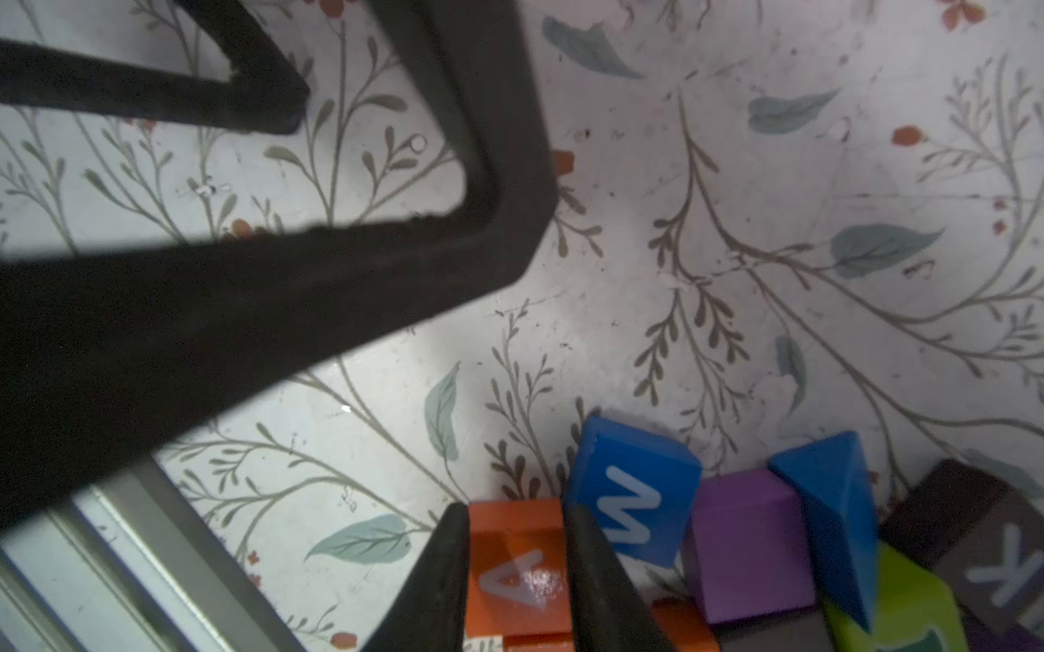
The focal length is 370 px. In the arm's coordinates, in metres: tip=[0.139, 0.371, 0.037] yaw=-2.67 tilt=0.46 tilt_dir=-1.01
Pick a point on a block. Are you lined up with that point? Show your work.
Block: at (517, 570)
Where the gripper would land: (520, 516)
Offset right in the image ≈ -0.001 m
Offset up in the image ≈ -0.013 m
Image right, in the arm's axes = (cos(yaw), sin(yaw)) = (cos(-2.67), sin(-2.67)) = (-0.891, -0.454)
Image up, in the arm's axes = (-sin(yaw), cos(yaw)) = (0.454, -0.891)
Move = offset right * image right + offset up * image up = -0.001 * (-0.891, -0.454) + (-0.013) * (0.454, -0.891) = (-0.005, 0.012) m
Goal = tip + move = (0.139, 0.371) + (-0.005, 0.012) = (0.134, 0.383) m
Length of the move = sqrt((-0.005)^2 + 0.012^2) = 0.013 m
Lined up (within 0.02 m)? 0.013 < 0.02, so yes
